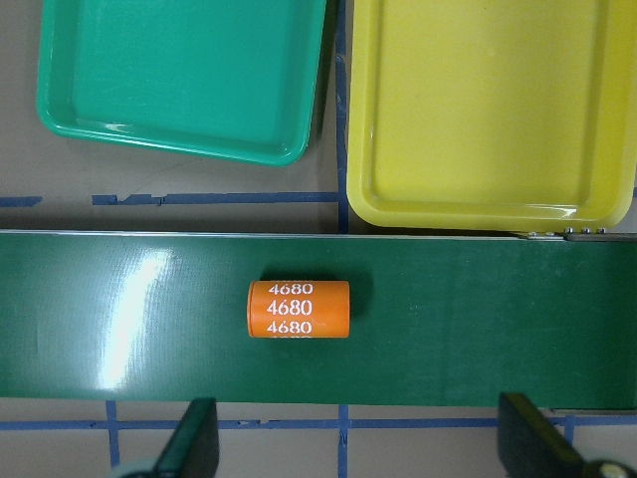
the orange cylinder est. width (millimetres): 44
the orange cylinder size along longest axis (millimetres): 80
